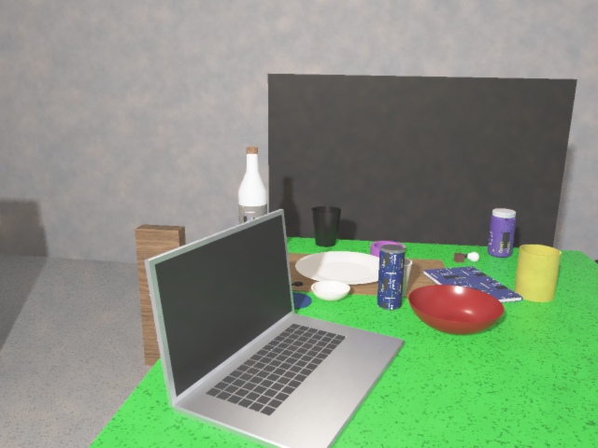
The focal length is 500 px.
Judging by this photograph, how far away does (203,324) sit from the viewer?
774mm

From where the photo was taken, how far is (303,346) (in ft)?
2.891

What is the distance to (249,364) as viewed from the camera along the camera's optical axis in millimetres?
824

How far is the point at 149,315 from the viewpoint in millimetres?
2511

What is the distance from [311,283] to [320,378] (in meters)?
0.429

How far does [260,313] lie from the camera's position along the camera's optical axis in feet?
2.981

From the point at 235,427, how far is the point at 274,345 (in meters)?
0.224

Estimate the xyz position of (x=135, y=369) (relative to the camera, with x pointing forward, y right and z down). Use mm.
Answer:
(2552, -821, 730)

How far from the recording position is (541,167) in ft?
5.462

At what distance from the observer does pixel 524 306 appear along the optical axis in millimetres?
1081

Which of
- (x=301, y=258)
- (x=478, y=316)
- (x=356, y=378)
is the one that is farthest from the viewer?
(x=301, y=258)

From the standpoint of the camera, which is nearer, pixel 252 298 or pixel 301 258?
pixel 252 298

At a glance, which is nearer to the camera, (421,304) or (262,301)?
(262,301)

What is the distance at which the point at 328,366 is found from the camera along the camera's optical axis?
82.0cm

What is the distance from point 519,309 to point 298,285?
493 millimetres

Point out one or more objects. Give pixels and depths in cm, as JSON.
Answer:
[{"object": "jar", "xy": [502, 232], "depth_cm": 138.2}, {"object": "book", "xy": [473, 281], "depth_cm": 119.3}, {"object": "can", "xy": [391, 276], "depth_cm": 103.5}, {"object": "bowl", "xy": [455, 308], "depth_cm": 104.3}]

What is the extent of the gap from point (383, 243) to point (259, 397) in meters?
0.806

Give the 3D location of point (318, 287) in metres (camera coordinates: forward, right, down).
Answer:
(1.137, 0.044, 0.146)
